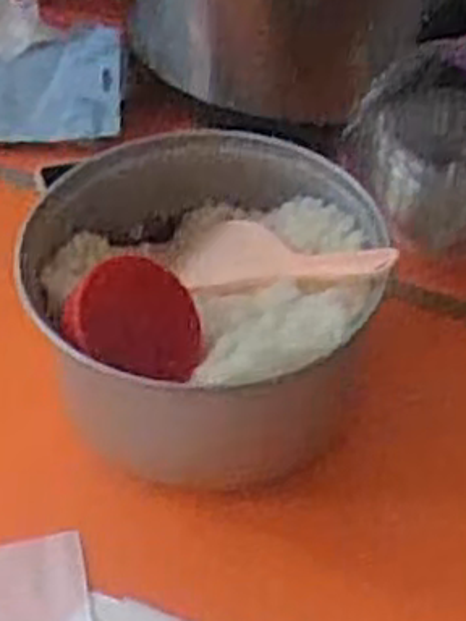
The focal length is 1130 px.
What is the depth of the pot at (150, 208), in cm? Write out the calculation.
Edge pixels: (15, 284), (386, 284)
Physical span ~ 24.9 cm
Apparent span = 386 - 15 = 371 px
Distance from the camera = focal length * physical span / apparent span = 1130 * 24.9 / 371 = 75.8 cm
